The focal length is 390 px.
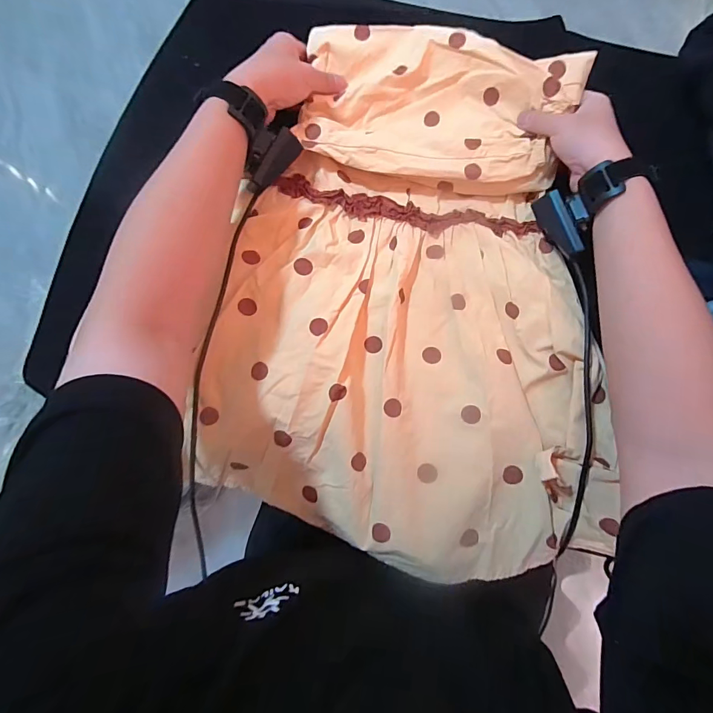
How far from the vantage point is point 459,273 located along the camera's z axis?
40.7 centimetres

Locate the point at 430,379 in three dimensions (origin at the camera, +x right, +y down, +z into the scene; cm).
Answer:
(7.7, 2.3, 40.2)

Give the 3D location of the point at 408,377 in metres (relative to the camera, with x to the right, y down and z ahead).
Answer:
(0.056, 0.022, 0.406)

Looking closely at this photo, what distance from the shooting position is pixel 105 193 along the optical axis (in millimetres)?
475

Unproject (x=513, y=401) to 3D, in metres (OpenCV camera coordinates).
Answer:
(0.155, 0.044, 0.377)

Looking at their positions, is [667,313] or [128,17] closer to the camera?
[667,313]

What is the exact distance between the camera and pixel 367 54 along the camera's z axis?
426 millimetres

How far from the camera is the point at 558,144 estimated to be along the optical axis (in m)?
0.358

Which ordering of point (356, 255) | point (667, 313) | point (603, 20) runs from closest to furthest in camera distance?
point (667, 313) < point (356, 255) < point (603, 20)

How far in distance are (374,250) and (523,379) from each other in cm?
20.7

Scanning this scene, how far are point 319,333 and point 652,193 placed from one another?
1.056 feet

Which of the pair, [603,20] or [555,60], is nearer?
[555,60]

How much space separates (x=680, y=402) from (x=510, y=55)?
36.8 cm

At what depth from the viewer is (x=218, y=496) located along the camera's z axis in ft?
3.653

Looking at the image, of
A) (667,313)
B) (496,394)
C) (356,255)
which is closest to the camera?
(667,313)

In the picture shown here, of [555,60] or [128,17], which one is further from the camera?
[128,17]

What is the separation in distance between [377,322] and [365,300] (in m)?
0.026

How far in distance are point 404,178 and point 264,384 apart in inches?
10.73

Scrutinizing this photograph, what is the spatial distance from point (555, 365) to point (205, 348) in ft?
1.142

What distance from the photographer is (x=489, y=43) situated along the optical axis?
379 mm

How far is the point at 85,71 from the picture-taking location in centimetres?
148.3

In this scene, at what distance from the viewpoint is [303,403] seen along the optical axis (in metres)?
0.380

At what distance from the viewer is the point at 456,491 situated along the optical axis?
376mm
